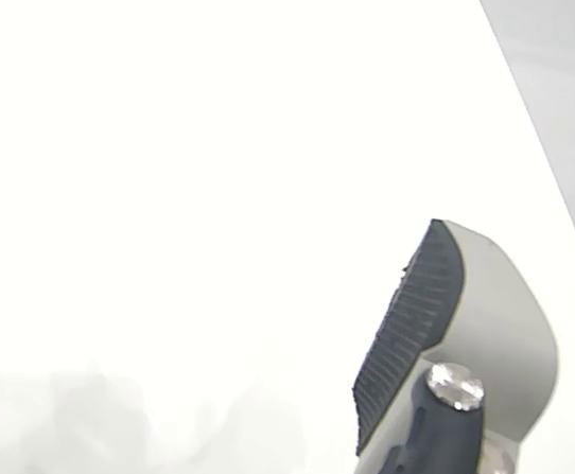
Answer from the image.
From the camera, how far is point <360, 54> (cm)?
It's about 34.2 cm away.

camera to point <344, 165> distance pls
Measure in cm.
Looks like 28.6 cm.

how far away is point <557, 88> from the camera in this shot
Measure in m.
It's about 1.644 m away.

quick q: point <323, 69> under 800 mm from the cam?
yep

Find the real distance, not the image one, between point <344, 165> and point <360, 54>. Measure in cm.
Around 10.0 cm.

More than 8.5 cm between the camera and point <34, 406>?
yep

